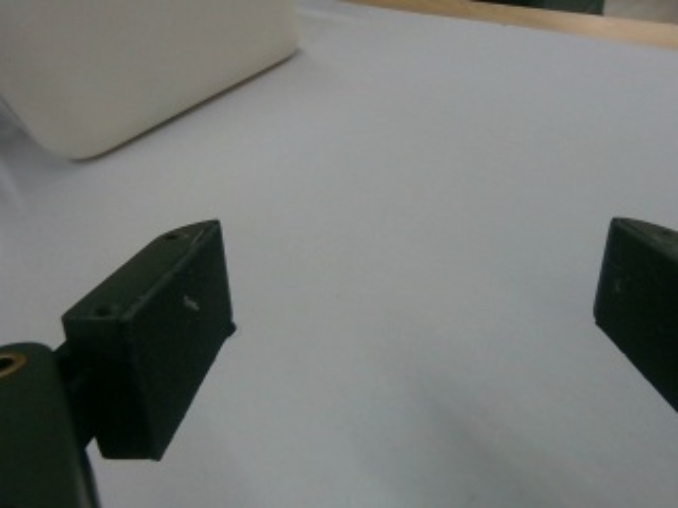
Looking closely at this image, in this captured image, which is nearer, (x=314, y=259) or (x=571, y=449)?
(x=571, y=449)

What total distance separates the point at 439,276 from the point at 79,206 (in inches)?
10.07

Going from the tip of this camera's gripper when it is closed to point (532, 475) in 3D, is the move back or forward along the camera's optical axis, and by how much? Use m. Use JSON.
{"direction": "forward", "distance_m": 0.028}

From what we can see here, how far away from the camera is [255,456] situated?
0.168 meters

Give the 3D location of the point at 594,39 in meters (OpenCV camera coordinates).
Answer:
(0.209, -0.176, 0.357)

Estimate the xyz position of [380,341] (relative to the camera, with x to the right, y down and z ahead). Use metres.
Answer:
(0.018, 0.036, 0.190)

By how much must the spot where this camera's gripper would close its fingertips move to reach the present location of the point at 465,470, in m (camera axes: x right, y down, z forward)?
(0.022, 0.064, 0.035)

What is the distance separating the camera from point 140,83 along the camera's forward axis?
1.193 ft

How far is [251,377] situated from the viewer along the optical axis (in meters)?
0.193

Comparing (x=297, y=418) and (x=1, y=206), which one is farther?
(x=1, y=206)

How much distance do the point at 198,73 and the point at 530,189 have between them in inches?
11.37

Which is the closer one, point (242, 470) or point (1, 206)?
point (242, 470)

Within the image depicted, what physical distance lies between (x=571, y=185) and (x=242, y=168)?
206 millimetres

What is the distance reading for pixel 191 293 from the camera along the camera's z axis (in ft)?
0.286

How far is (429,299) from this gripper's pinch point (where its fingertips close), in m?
0.093

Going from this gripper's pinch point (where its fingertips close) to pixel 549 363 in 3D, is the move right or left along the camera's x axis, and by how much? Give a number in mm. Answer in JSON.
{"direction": "right", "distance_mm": 59}

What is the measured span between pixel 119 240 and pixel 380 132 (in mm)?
178

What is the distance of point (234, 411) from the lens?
183 mm

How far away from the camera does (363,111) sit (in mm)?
342

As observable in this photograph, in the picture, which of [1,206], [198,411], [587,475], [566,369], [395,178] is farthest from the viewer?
[1,206]

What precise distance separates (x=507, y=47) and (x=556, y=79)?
7.6cm

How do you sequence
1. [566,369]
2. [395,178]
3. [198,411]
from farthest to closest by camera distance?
[395,178]
[198,411]
[566,369]

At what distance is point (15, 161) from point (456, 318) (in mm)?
402

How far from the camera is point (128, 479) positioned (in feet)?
0.569

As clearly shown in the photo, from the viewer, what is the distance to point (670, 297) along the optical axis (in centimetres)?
7.8

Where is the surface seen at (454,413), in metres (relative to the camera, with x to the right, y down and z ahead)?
(0.041, 0.057, 0.160)

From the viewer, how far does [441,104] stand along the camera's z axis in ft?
1.069
